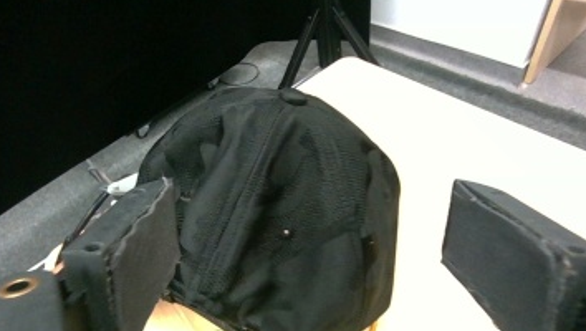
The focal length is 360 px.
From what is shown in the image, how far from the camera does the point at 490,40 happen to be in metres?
1.424

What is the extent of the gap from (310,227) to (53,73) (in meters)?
1.312

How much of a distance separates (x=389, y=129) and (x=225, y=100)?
0.369 meters

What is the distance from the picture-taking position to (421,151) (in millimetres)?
490

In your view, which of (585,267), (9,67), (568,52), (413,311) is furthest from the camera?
(568,52)

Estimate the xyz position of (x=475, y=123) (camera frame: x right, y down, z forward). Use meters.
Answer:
(0.254, -0.058, 0.510)

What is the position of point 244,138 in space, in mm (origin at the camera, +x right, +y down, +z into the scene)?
(-25, -14, 181)

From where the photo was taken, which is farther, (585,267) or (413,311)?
(413,311)

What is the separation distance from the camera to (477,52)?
4.901 ft

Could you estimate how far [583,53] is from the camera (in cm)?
146.9

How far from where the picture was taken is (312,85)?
637 millimetres

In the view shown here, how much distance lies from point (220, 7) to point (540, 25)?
3.858 ft

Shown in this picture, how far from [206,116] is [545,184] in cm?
41.2

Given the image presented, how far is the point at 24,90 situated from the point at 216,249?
4.282ft

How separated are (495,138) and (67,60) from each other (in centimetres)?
127.7

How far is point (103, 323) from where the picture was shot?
2.54 inches

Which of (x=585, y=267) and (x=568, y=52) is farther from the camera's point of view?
(x=568, y=52)

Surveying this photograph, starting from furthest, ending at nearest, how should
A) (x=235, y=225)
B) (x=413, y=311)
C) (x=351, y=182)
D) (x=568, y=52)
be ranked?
(x=568, y=52) > (x=413, y=311) > (x=351, y=182) > (x=235, y=225)

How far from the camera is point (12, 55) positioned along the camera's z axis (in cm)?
106.5

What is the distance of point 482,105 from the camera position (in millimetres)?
1434

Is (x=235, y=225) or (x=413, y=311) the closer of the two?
(x=235, y=225)

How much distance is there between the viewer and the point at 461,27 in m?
1.486

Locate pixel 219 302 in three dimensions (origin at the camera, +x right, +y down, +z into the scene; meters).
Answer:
(-0.035, 0.066, 0.170)
